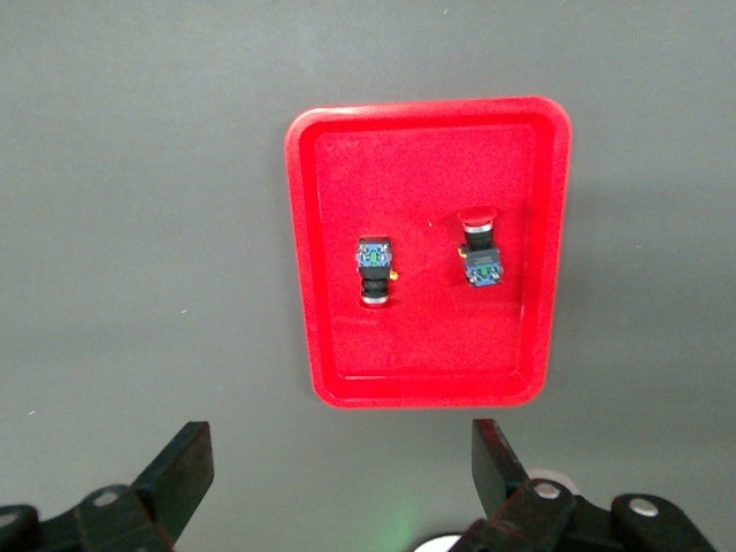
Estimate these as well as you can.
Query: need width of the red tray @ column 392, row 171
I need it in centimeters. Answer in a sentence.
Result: The width across the red tray @ column 392, row 171 works out to 26.4 centimeters.
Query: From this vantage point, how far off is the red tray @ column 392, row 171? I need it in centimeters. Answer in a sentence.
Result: The camera is separated from the red tray @ column 392, row 171 by 45.0 centimeters.
